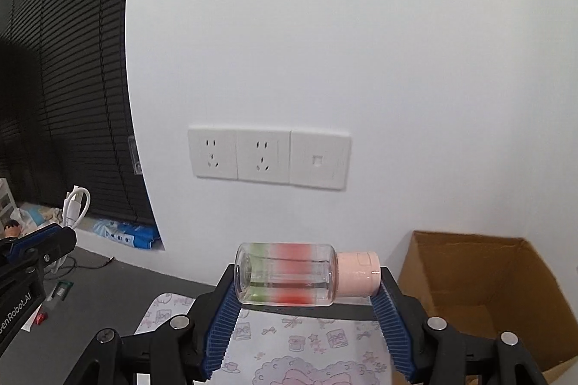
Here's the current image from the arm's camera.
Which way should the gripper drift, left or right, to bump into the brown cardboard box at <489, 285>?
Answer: right
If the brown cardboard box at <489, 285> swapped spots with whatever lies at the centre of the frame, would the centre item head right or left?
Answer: right
